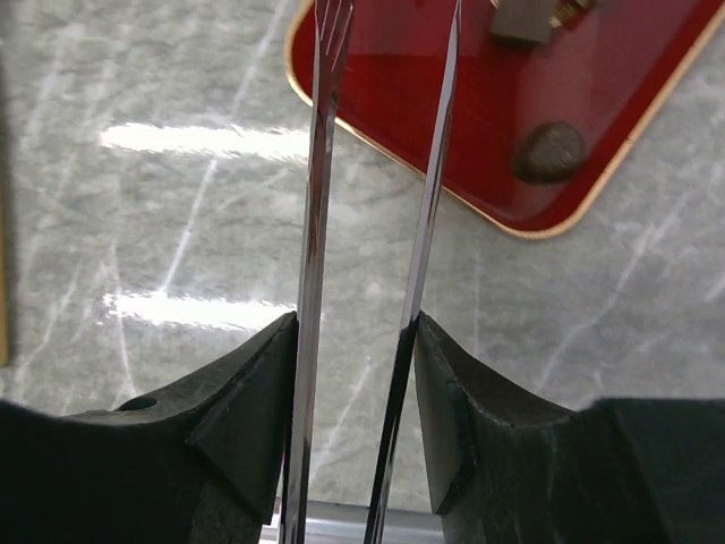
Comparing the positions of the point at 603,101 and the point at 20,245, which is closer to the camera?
the point at 603,101

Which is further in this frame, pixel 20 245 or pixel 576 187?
pixel 20 245

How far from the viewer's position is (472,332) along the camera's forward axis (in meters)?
0.247

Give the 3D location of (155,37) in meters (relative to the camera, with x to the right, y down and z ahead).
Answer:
(-0.117, -0.126, 0.240)

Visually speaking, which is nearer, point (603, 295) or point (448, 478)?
point (448, 478)

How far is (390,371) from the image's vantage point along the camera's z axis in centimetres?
25.3

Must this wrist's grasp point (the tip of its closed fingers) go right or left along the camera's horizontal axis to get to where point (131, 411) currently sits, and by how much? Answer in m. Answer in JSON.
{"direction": "left", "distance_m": 0.032}

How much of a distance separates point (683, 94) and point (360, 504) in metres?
0.286

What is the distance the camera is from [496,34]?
0.210 meters

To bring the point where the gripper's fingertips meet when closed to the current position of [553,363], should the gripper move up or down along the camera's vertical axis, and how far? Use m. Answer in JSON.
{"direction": "down", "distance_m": 0.033}

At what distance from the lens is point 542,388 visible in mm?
248

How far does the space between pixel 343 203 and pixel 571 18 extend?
14.9 centimetres

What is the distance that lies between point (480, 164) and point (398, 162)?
0.044 meters

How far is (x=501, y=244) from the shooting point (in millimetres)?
240

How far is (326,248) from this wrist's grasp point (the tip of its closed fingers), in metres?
0.104

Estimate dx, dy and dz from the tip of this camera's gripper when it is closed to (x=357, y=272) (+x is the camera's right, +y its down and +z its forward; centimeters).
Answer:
(-0.2, -1.7, 9.8)

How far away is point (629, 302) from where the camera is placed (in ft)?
0.783

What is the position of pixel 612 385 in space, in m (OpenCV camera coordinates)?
(0.134, 0.064, 0.245)

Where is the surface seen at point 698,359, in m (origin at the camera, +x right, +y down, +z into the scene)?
(0.178, 0.049, 0.240)

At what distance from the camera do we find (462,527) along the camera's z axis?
78 mm

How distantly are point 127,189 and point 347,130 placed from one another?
0.130m

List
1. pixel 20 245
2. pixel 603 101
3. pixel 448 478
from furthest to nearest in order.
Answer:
1. pixel 20 245
2. pixel 603 101
3. pixel 448 478

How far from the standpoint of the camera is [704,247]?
23.2cm

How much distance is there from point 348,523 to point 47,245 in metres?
0.242

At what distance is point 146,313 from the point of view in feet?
0.851

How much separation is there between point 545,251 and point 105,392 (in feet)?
0.885

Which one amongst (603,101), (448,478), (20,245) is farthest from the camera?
(20,245)
